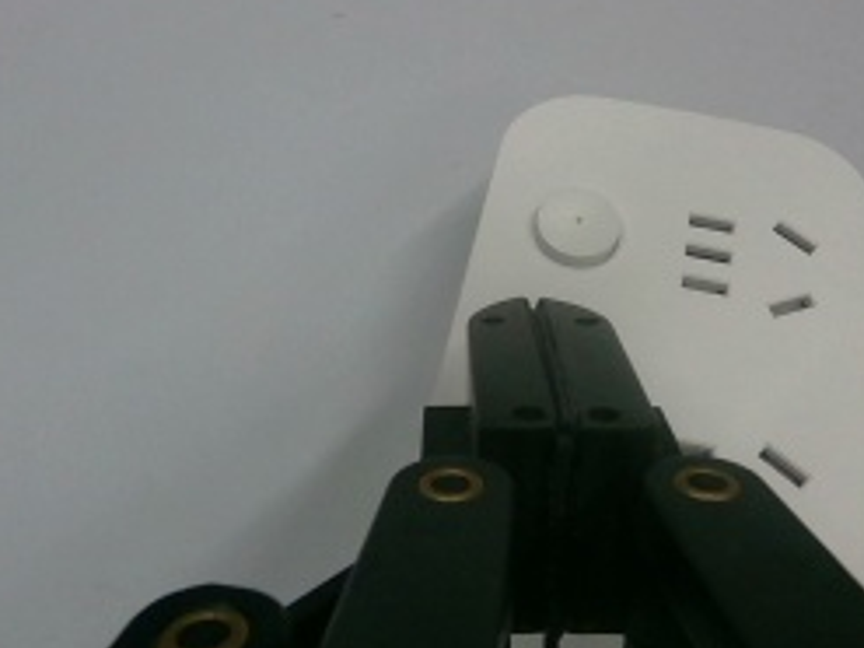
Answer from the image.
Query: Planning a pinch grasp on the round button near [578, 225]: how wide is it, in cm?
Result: Best guess: 1.5 cm.
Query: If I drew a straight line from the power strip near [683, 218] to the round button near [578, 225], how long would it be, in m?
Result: I get 0.020 m.
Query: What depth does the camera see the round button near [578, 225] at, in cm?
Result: Roughly 13.3 cm.
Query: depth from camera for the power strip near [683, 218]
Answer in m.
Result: It's about 0.136 m away.
